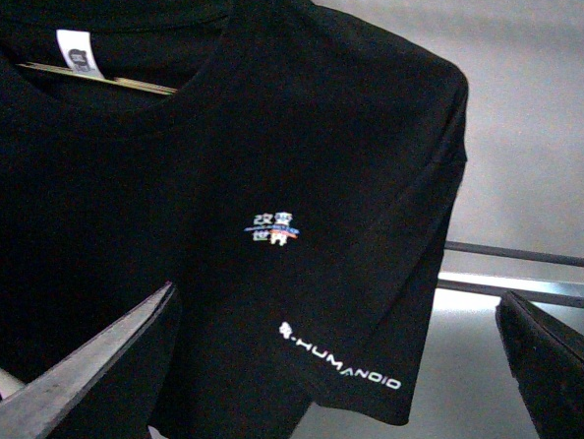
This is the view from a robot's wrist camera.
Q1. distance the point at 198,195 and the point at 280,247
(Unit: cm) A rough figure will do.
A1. 8

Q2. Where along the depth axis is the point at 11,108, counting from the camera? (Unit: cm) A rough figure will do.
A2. 22

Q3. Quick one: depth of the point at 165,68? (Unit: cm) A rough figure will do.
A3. 22

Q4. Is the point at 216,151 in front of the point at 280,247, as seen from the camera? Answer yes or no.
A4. yes

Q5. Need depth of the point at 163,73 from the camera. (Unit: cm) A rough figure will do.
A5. 22

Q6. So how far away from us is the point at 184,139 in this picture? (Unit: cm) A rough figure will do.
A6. 23

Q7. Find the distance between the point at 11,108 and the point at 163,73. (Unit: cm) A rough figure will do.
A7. 9

